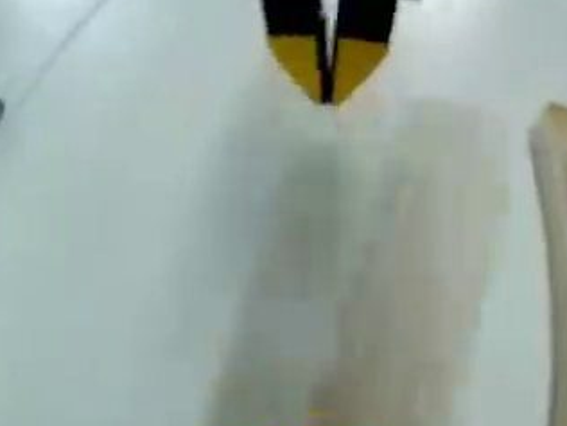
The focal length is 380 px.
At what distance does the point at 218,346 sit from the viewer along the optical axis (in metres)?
0.145

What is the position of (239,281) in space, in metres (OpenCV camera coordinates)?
(-0.019, 0.029, 0.158)

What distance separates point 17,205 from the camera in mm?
186

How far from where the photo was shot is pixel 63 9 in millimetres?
291

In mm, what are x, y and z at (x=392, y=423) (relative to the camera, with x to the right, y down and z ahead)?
(43, 82, 128)

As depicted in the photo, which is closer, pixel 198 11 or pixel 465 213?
pixel 465 213

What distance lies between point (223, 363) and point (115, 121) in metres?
0.154

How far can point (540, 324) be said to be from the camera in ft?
0.459

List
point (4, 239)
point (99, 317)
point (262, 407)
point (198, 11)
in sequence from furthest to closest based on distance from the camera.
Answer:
1. point (198, 11)
2. point (4, 239)
3. point (99, 317)
4. point (262, 407)

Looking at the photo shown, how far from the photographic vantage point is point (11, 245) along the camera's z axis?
6.87 inches

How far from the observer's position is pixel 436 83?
0.680 ft

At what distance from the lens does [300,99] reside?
202 mm

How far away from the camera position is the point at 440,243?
0.161 meters

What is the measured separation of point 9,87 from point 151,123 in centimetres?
17.0

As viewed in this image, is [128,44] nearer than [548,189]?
No

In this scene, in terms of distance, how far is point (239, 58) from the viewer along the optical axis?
222 mm

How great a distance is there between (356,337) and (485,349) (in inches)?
2.32

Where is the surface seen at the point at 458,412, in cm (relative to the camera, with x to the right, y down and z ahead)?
(7.3, 8.0, 12.7)

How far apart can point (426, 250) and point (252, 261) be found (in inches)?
3.06

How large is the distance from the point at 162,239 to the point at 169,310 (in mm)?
34

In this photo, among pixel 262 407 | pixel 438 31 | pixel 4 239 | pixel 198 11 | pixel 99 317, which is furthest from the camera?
pixel 198 11

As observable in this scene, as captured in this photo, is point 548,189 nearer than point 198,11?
Yes
